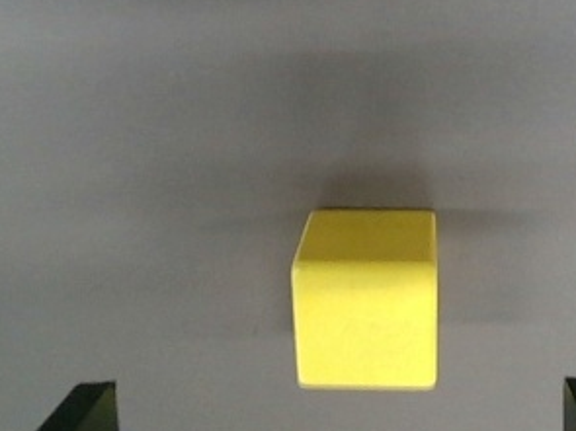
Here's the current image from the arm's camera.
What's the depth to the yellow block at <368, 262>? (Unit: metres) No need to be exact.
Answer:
0.26 metres
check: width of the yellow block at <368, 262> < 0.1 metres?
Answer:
yes
